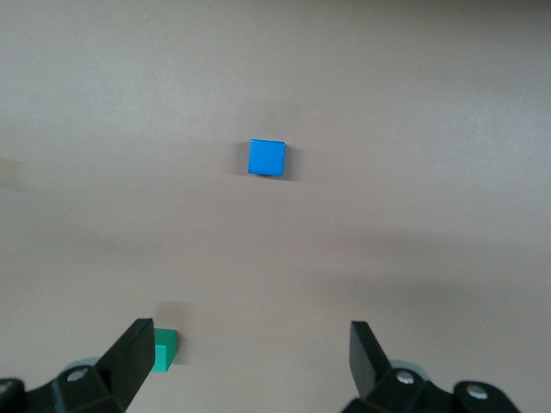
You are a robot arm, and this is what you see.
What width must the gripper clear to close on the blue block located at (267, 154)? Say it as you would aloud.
two inches

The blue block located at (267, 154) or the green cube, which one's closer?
the blue block

